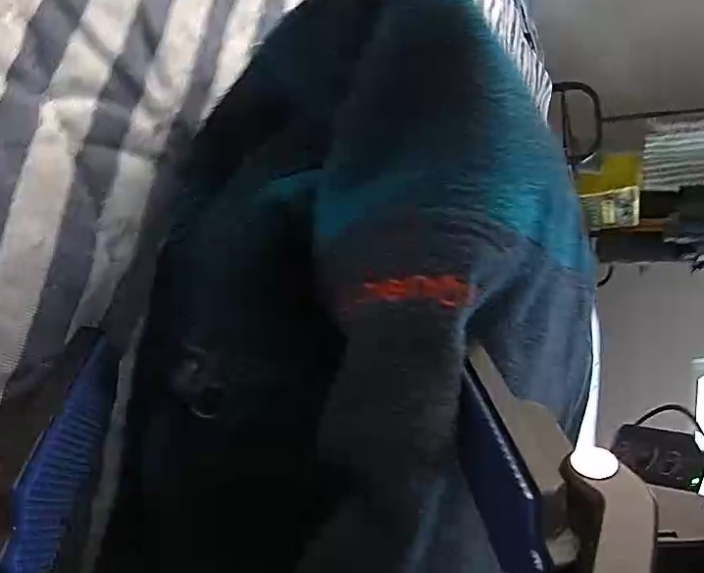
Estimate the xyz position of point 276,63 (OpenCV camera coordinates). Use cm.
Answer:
(-2.2, -6.8, 17.4)

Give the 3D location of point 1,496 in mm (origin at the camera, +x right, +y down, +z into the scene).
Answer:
(-47, 31, 71)

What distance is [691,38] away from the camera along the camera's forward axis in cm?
184.2

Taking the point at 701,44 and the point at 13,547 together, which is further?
the point at 701,44

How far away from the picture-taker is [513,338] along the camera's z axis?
13.6cm

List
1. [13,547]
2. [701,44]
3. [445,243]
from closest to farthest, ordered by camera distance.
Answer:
[13,547]
[445,243]
[701,44]

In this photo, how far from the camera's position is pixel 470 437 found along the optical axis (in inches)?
4.26

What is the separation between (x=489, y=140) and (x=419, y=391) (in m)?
0.063

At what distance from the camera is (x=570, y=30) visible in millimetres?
1960

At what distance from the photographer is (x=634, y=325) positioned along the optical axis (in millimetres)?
3386

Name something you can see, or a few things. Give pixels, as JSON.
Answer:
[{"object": "fleece jacket", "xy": [348, 353]}]

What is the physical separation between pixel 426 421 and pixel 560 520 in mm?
36

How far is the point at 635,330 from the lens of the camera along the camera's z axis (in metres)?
3.379

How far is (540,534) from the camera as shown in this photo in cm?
7.9

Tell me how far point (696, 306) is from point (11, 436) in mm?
3838

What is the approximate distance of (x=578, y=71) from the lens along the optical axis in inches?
85.01
